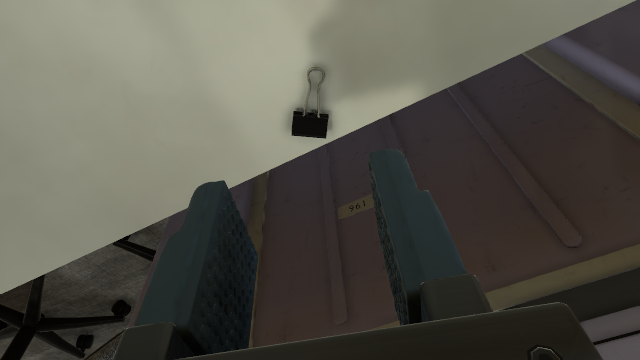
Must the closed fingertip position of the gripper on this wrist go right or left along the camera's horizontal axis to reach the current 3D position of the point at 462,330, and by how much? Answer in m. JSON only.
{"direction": "right", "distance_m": 0.027}

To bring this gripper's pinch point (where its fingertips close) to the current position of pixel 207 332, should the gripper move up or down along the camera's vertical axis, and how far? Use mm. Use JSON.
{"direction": "down", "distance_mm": 25}

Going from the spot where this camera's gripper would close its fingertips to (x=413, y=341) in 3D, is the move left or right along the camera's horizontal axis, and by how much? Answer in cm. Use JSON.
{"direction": "right", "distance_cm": 1.9}

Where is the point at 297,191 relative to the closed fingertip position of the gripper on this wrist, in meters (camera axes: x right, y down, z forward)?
(-0.022, 0.004, 0.316)

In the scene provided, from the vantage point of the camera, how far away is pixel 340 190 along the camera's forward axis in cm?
41.0

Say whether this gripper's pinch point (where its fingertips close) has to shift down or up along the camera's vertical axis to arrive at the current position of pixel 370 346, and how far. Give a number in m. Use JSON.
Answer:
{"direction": "down", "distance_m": 0.017}

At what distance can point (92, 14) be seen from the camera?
172mm

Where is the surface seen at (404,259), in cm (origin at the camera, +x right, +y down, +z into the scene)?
(1.9, 1.7, 8.3)

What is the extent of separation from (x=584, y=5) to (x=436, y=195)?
0.618ft

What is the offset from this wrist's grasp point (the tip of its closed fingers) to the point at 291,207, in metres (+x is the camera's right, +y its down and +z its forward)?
(-0.028, 0.021, 0.299)

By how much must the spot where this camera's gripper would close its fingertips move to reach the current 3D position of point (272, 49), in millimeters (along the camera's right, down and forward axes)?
(-19, -74, 55)

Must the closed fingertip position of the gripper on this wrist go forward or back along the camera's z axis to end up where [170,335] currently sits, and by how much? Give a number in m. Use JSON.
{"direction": "back", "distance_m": 0.052}

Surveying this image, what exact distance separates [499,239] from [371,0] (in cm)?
19.8

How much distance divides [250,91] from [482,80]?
328 millimetres

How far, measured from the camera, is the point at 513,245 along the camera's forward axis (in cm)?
27.2

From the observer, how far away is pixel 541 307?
6.2 centimetres

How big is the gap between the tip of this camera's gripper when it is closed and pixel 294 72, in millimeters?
90

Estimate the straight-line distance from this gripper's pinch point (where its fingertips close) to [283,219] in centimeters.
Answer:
29.5

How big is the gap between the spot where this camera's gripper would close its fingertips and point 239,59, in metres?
0.097

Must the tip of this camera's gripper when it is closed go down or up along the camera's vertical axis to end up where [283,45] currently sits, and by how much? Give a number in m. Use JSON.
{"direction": "up", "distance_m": 0.075}
